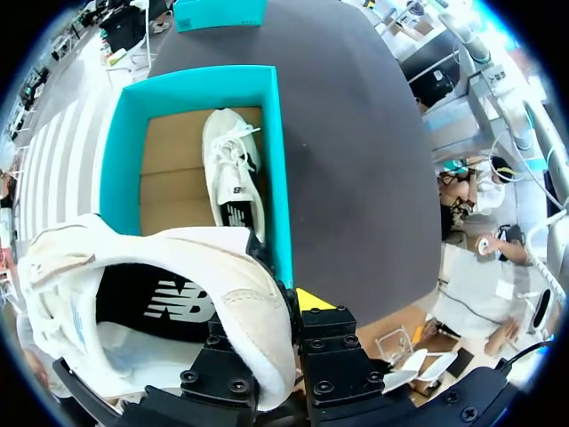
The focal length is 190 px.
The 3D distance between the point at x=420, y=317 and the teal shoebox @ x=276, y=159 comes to 95 in.
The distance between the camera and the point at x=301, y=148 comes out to 16 in.
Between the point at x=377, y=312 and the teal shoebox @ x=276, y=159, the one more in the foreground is the teal shoebox @ x=276, y=159.
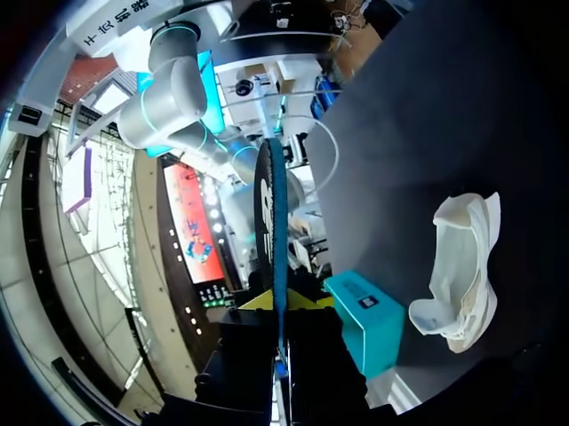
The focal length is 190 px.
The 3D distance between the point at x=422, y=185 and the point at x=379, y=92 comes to 9 in.
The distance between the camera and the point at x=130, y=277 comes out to 157 in.
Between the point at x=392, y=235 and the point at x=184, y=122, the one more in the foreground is the point at x=184, y=122.
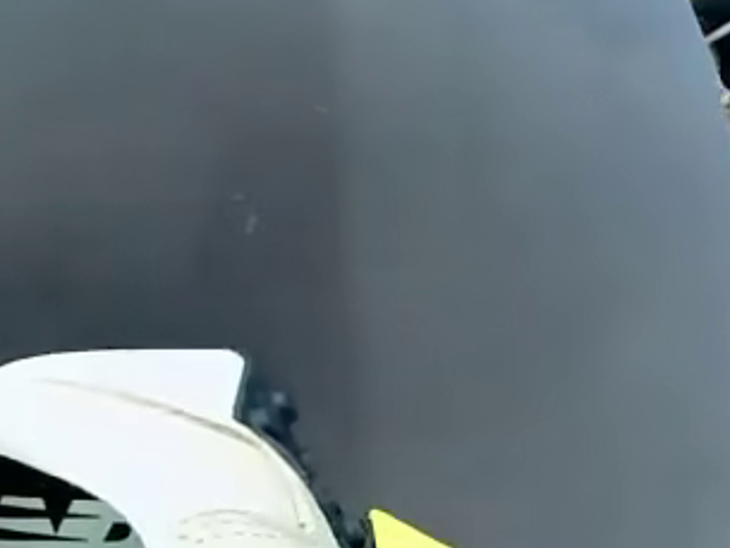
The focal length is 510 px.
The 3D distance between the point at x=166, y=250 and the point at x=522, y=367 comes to 6 in.
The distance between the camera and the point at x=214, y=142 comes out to 8 in.
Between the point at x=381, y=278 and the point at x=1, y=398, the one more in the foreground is the point at x=1, y=398.
